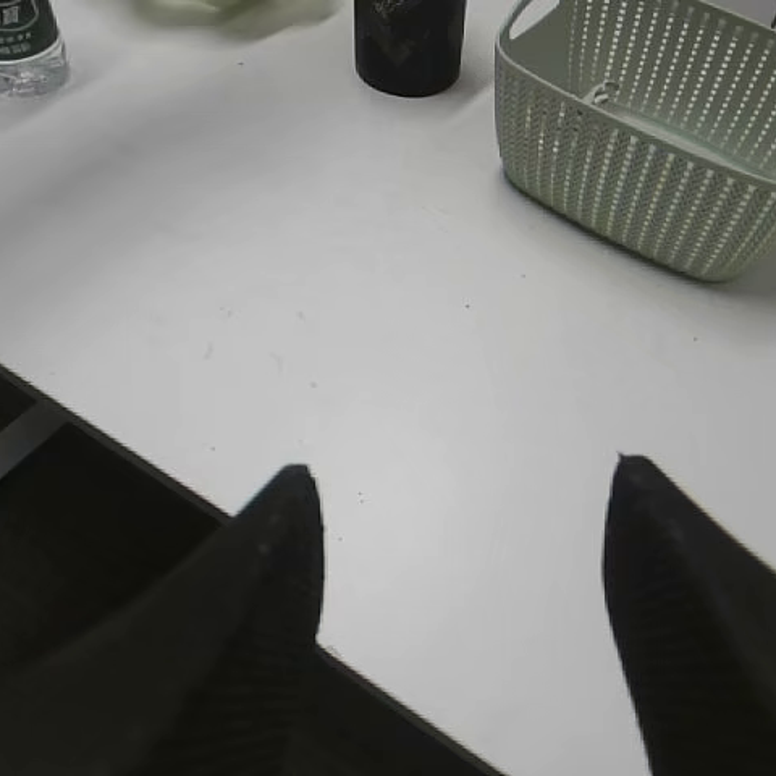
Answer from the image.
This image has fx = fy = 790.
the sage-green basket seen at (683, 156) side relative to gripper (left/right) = right
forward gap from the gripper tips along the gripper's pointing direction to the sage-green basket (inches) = 12.0
